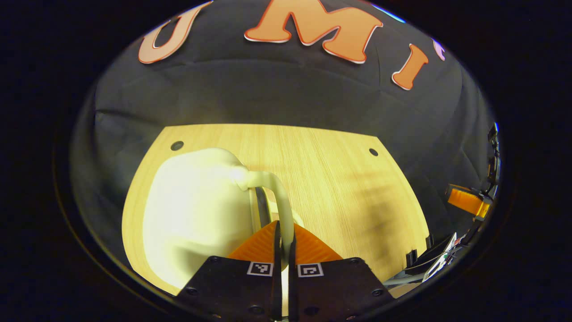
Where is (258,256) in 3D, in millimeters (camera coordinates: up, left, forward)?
(-73, 19, 78)

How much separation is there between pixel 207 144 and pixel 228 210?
44.6cm

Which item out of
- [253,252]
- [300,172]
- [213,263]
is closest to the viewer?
[213,263]

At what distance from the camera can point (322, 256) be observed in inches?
3.11

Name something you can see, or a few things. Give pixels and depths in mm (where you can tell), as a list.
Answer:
- suitcase [196,214]: 136 mm
- wooden table [339,179]

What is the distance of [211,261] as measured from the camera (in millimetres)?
61

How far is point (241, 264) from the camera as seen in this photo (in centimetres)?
6.4

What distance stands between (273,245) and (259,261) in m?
0.02

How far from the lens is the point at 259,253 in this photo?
0.268ft

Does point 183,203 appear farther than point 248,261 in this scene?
Yes

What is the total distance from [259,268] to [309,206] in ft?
1.12

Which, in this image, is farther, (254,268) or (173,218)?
(173,218)

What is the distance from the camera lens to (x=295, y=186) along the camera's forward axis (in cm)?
43.3

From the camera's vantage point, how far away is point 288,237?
0.11 m

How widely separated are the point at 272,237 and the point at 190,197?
11.9cm

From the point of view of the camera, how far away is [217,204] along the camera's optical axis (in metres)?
0.15

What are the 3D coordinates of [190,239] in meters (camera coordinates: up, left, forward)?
(-0.100, 0.111, 0.117)

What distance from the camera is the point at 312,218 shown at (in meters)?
0.36
